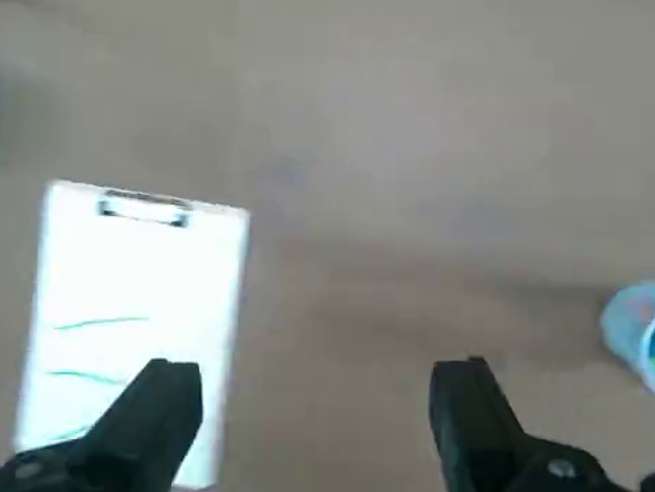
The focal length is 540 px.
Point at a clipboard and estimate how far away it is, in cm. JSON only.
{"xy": [137, 269], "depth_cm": 57.6}
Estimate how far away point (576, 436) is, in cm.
55.4
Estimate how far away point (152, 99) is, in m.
0.568
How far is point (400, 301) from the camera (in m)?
0.560
